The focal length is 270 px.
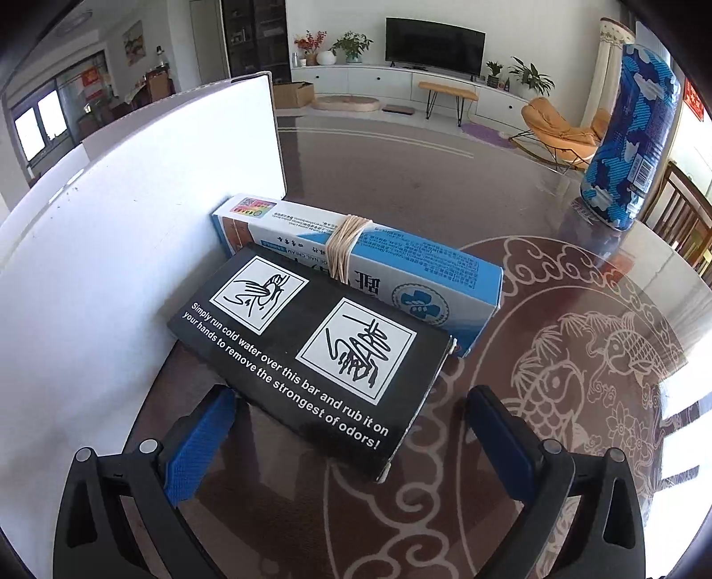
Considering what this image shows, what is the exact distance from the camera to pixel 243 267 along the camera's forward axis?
0.115 meters

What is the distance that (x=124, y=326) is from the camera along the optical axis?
90mm

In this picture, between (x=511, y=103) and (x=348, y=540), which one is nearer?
(x=348, y=540)

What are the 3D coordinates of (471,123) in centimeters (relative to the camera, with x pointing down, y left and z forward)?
(-157.4, -102.8, 177.2)

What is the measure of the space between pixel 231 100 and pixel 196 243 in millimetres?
81

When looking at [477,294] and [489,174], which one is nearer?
[477,294]

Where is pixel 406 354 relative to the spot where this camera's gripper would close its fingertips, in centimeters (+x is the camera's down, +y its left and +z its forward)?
(-1.9, -2.0, -3.8)

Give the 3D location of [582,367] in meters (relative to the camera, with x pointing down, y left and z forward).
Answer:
(0.034, -0.137, 0.116)

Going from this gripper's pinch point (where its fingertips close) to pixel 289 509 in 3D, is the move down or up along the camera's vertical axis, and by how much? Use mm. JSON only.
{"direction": "down", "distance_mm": 45}

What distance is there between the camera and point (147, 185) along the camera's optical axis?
8.2cm

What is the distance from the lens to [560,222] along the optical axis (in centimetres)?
19.5

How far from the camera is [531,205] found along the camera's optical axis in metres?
0.207

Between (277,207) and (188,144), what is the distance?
56 mm

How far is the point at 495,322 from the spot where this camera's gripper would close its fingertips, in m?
0.084

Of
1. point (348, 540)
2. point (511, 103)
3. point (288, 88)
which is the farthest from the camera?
point (288, 88)

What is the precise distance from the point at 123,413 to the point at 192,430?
0.061 meters

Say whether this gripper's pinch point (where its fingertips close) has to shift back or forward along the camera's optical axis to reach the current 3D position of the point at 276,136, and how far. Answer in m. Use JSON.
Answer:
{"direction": "forward", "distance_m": 0.027}

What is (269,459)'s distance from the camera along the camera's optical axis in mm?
98

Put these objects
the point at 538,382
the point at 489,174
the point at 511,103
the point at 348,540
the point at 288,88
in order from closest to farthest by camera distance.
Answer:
the point at 348,540 < the point at 538,382 < the point at 489,174 < the point at 511,103 < the point at 288,88

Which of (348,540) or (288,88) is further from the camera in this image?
(288,88)

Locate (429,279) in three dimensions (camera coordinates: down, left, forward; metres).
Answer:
(-0.010, -0.028, 0.094)

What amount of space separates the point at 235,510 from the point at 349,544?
0.157 feet

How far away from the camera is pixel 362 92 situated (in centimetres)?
190.7

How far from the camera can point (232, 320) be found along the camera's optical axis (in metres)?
0.100

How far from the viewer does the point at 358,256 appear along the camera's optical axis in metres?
0.101

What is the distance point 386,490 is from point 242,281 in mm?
105

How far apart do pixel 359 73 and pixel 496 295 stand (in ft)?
8.705
